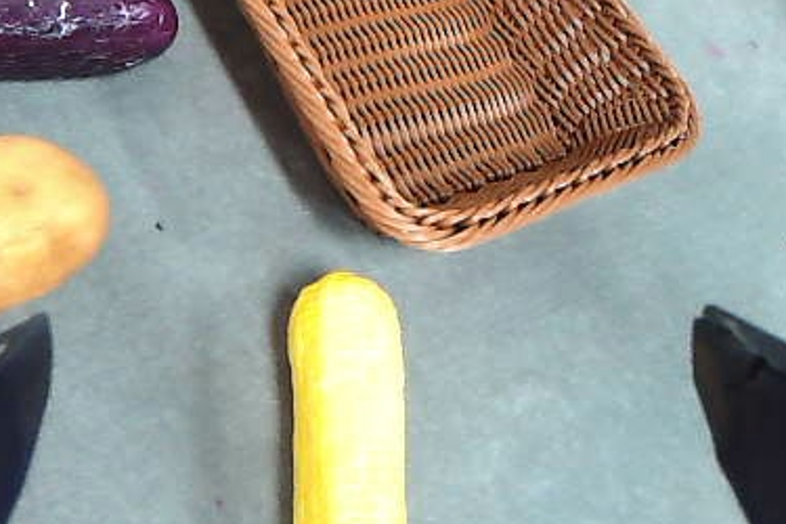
State whether the corn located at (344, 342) appears left or right of the gripper. Answer: left
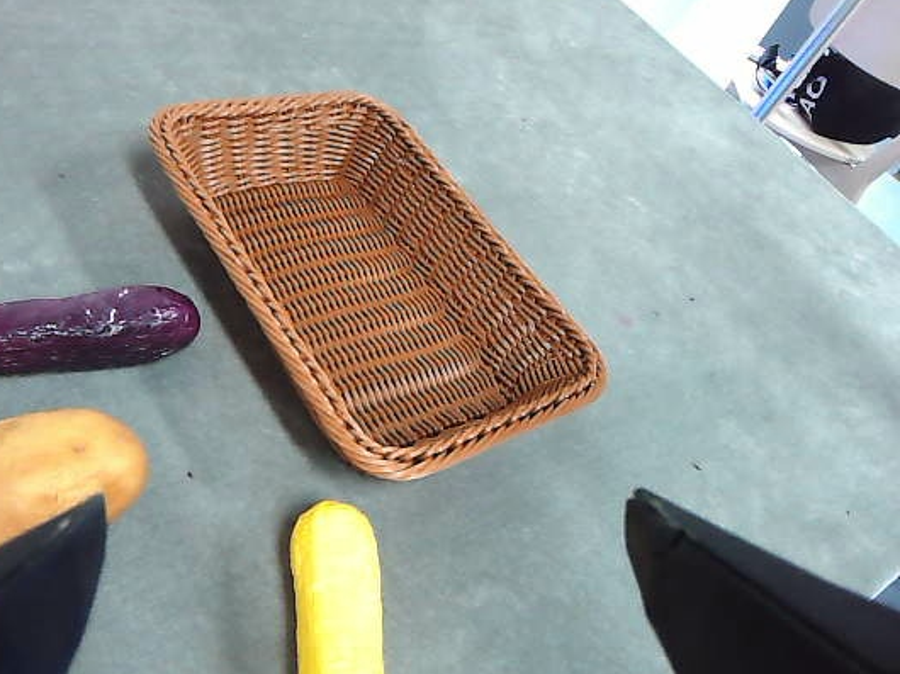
State whether the potato appears left or right of the gripper. Answer: left
